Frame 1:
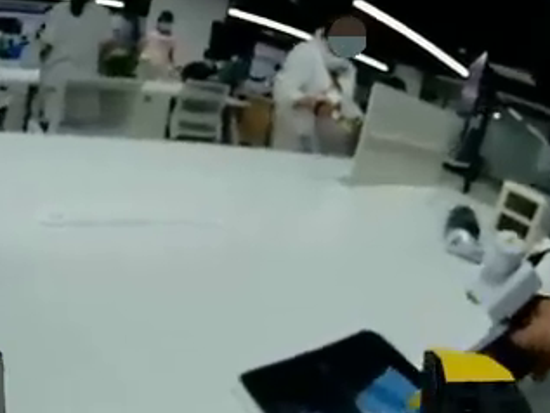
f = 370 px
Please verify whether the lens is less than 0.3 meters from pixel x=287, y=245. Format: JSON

{"answer": false}

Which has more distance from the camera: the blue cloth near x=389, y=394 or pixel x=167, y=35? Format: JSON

{"answer": "pixel x=167, y=35"}

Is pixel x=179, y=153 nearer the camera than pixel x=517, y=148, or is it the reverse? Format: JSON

{"answer": "pixel x=179, y=153"}

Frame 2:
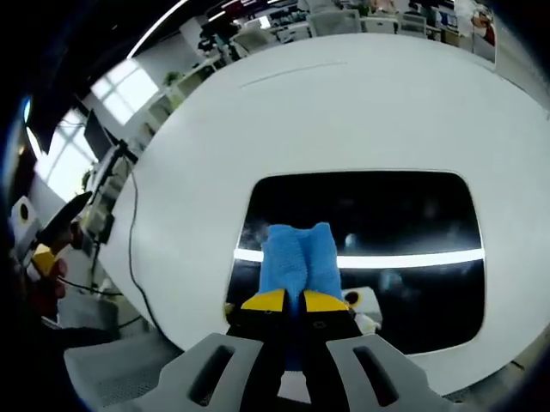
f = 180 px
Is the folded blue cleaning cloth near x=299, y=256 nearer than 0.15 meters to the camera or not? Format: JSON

{"answer": true}

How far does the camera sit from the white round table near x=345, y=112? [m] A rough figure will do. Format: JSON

{"answer_m": 0.2}

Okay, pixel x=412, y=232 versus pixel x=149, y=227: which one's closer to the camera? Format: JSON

{"answer": "pixel x=412, y=232"}

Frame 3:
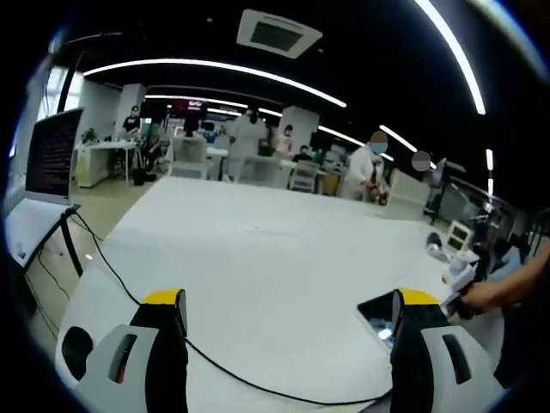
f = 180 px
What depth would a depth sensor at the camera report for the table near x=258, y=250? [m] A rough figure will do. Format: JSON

{"answer_m": 0.5}

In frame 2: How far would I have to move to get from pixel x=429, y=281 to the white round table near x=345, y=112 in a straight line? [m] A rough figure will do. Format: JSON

{"answer_m": 0.2}

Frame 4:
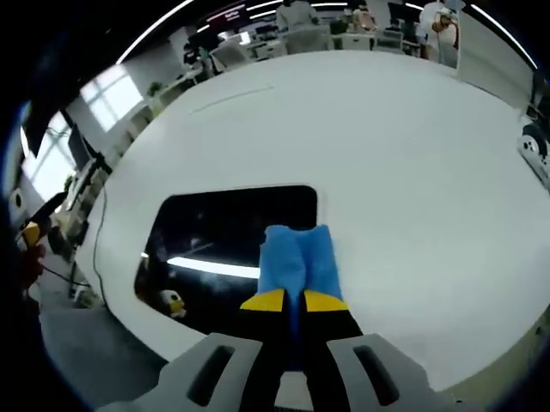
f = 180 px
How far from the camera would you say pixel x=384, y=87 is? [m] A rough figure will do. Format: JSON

{"answer_m": 0.3}

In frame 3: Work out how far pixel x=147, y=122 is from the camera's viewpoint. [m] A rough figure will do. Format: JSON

{"answer_m": 2.5}

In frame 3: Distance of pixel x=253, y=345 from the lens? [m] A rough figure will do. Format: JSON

{"answer_m": 0.2}

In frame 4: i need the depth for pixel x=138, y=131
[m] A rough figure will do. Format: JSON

{"answer_m": 3.0}

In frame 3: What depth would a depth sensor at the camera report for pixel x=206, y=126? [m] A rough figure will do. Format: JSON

{"answer_m": 5.3}

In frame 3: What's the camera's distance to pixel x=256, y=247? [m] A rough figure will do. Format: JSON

{"answer_m": 0.5}

